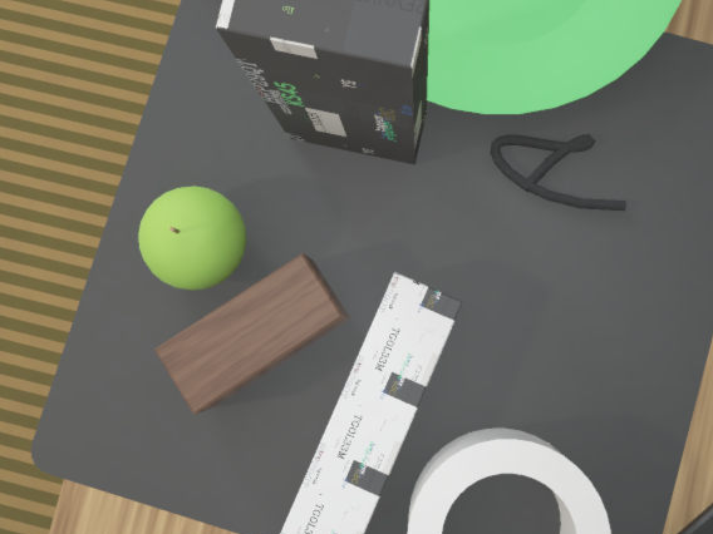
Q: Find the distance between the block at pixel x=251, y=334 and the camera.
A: ~16.9 inches
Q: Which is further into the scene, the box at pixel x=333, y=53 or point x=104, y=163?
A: Point x=104, y=163
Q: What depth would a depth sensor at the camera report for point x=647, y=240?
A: ~18.0 inches
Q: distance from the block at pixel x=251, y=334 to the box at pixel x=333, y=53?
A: ~7.3 inches
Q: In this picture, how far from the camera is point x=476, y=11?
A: ~18.7 inches
